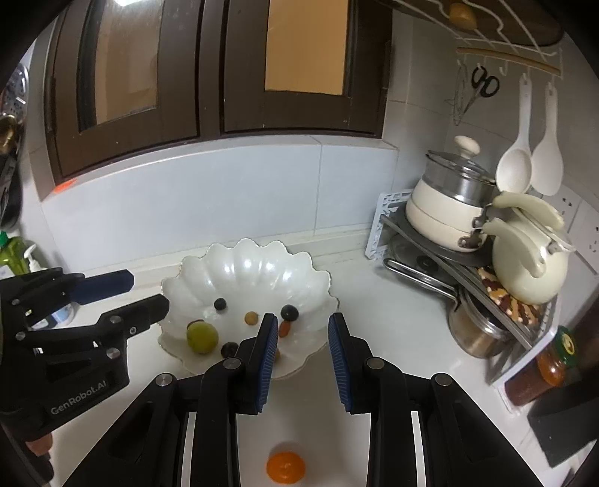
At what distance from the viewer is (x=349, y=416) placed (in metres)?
0.253

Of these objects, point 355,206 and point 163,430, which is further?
point 355,206

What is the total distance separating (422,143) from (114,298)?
2.546ft

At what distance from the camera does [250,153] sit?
35.2 cm

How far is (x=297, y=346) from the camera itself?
0.318 m

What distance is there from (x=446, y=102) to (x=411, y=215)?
323 mm

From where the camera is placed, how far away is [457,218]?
30.9 centimetres

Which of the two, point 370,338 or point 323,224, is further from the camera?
point 323,224

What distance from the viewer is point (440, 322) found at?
38.2 centimetres

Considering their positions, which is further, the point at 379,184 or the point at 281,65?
the point at 379,184

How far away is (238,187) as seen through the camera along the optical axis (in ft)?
1.255

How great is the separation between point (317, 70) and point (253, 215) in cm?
33.0

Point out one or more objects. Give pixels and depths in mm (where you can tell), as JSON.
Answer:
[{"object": "orange mandarin", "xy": [285, 466]}, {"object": "white scalloped bowl", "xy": [247, 251], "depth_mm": 434}, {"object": "dark round berry", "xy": [289, 312], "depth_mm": 360}, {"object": "metal rack", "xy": [455, 272], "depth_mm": 306}, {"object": "lidded white pot", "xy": [446, 210], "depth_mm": 318}, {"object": "kettle", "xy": [528, 262]}]

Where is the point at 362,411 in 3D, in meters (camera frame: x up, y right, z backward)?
(-0.054, 0.021, -0.066)

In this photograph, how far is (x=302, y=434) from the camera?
9.16 inches

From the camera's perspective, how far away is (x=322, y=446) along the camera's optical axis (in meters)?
0.219

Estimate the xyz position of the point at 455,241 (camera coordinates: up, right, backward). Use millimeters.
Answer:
(26, 251, -321)

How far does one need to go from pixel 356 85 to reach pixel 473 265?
420 mm
